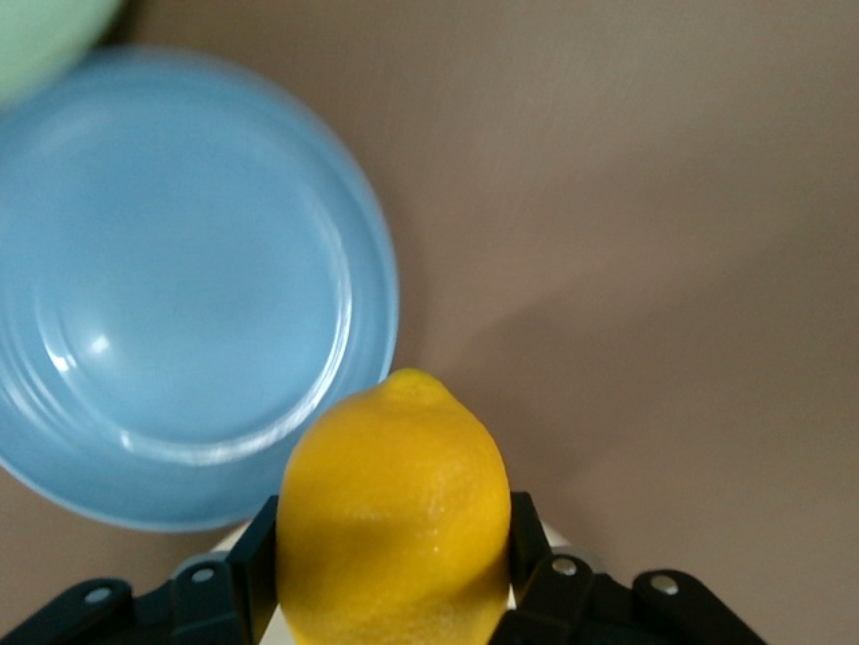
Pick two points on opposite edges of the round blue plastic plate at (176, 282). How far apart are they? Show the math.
Physical span ≈ 20.8 cm
Opposite edges: (199, 58), (199, 530)
Span in the image = 530 - 58 = 472 px
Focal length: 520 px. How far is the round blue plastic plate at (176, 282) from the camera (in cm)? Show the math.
Distance = focal length × physical span / span in the image = 520 × 20.8 / 472 = 22.9 cm
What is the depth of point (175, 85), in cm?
21.1
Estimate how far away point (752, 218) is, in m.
0.25
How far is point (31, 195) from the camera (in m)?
0.21
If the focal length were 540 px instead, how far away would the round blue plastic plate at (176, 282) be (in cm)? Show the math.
Distance = focal length × physical span / span in the image = 540 × 20.8 / 472 = 23.8 cm
